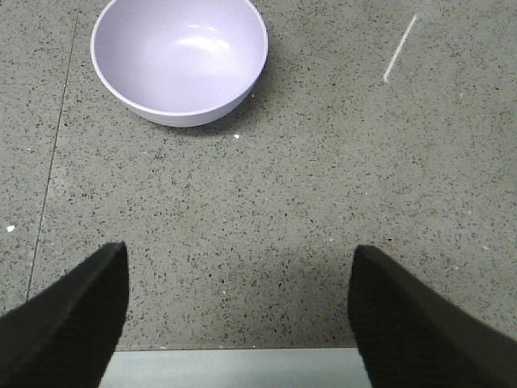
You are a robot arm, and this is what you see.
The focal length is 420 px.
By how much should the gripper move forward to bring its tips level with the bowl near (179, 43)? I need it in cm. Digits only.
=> 28.7
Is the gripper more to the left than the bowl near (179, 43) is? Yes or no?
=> No.
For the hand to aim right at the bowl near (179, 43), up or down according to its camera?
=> up
